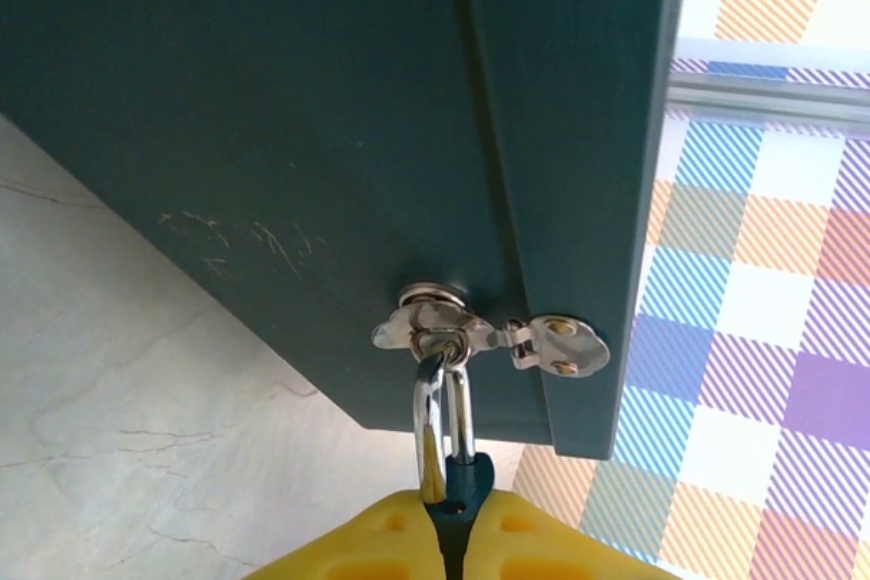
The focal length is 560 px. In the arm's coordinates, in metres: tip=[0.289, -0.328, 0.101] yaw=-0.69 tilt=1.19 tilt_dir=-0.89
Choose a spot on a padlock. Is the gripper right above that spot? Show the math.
Padlock: at (468, 483)
Spot straight below the gripper: (93, 397)
Gap right in the image ≈ 0.002 m
Gap up in the image ≈ 0.010 m (as if seen from straight overhead; perspective puts the point's pixel below the landing spot)
Image right, in the arm's axes = (cos(yaw), sin(yaw)) = (cos(-0.69), sin(-0.69)) = (0.771, -0.637)
Image up, in the arm's axes = (-sin(yaw), cos(yaw)) = (0.637, 0.771)
Move = gap right × image right + gap up × image up = 0.002 × (0.771, -0.637) + 0.010 × (0.637, 0.771) = (0.008, 0.006) m
Target = tip + move = (0.289, -0.328) + (0.008, 0.006) = (0.297, -0.322) m
Length of the move = √(0.008² + 0.006²) = 0.010 m
Lined up (within 0.02 m)? 0.010 < 0.02, so yes
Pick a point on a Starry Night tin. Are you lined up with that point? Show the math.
Starry Night tin: at (331, 156)
Spot straight below the gripper: (93, 397)
Gap right in the image ≈ 0.008 m
Gap up in the image ≈ 0.058 m
Image right, in the arm's axes = (cos(yaw), sin(yaw)) = (cos(-0.69), sin(-0.69)) = (0.771, -0.637)
Image up, in the arm's axes = (-sin(yaw), cos(yaw)) = (0.637, 0.771)
Move = gap right × image right + gap up × image up = 0.008 × (0.771, -0.637) + 0.058 × (0.637, 0.771) = (0.043, 0.040) m
Target = tip + move = (0.289, -0.328) + (0.043, 0.040) = (0.332, -0.288) m
Length of the move = √(0.043² + 0.040²) = 0.059 m
Lined up (within 0.02 m)? 0.059 ≥ 0.02, so no
